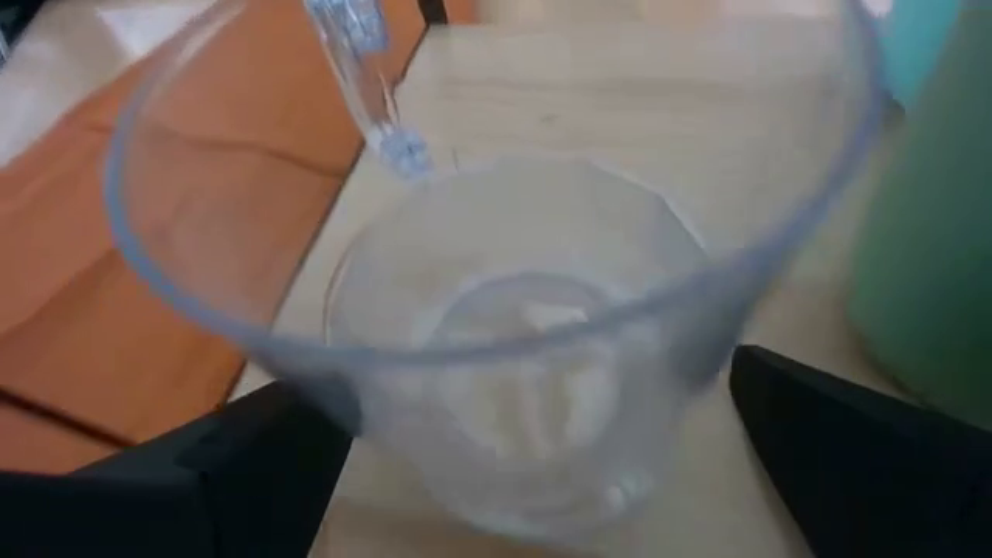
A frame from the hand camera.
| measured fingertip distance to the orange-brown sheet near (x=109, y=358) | 0.173 meters |
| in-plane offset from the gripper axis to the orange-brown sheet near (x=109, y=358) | 0.156 meters left, 0.036 meters down |
